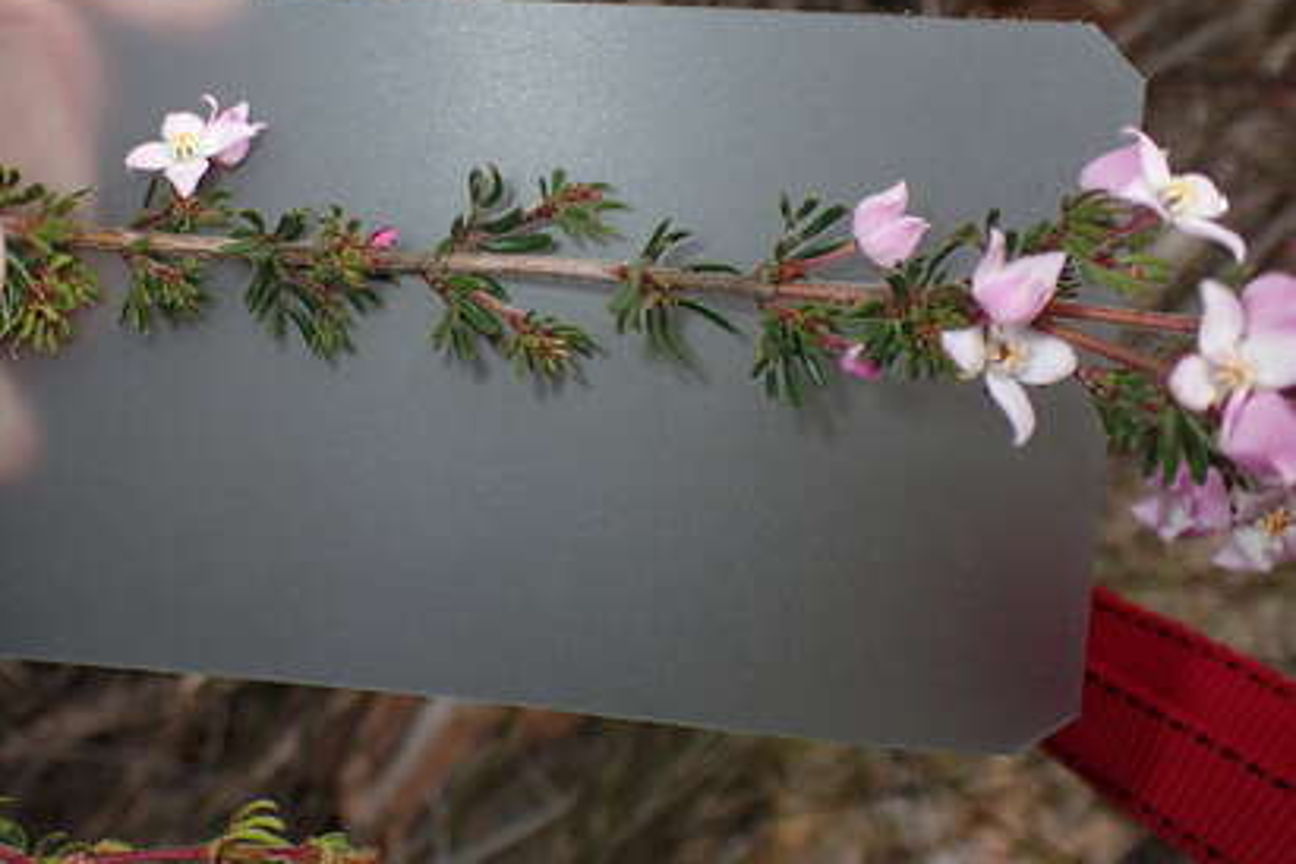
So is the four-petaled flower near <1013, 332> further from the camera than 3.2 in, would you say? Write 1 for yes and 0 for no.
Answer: 1
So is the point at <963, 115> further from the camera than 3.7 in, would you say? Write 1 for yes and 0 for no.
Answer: 1
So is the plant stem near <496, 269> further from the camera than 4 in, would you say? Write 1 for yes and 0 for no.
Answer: 1
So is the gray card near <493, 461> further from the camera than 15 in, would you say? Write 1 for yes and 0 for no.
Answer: 0
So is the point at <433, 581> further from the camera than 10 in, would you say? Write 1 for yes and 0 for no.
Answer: 0
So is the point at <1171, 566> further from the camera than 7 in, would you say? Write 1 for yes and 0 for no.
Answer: 1
